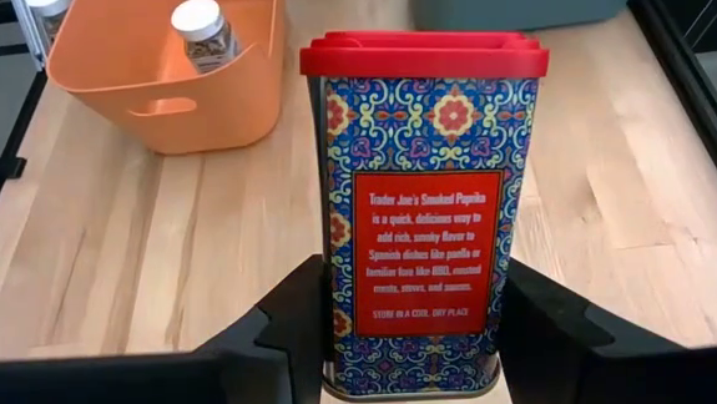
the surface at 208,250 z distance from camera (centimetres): 38.0
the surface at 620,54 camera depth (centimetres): 42.5
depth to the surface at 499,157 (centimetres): 7.3
